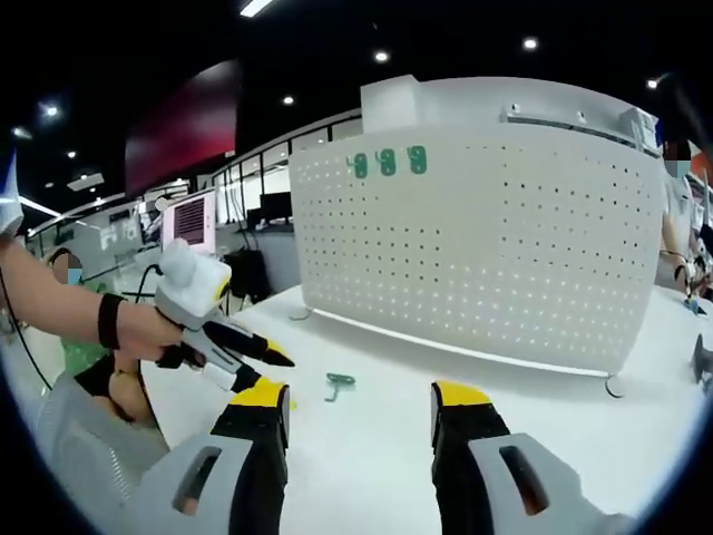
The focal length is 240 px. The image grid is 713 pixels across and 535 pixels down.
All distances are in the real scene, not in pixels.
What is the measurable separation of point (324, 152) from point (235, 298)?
9.004 feet

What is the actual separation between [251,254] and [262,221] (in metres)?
0.494

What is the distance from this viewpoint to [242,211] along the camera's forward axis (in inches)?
191.89

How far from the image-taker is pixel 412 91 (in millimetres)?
2028

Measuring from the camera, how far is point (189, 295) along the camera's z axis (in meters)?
0.177

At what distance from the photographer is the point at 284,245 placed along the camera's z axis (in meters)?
2.248

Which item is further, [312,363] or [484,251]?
[312,363]

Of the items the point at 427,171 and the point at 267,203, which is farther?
the point at 267,203

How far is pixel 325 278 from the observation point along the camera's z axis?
1.641 feet

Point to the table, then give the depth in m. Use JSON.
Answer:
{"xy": [524, 390], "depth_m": 0.257}

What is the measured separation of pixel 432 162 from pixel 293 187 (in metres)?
0.307

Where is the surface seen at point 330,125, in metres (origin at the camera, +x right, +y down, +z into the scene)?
(-0.524, -2.619, 3.480)

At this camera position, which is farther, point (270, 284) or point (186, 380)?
point (270, 284)

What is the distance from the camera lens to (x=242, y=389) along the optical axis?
0.592 ft

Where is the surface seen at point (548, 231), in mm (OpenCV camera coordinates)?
(255, -60, 240)

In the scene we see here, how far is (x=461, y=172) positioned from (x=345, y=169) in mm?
202

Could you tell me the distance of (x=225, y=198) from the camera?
4964mm

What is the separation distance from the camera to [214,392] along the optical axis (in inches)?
11.44
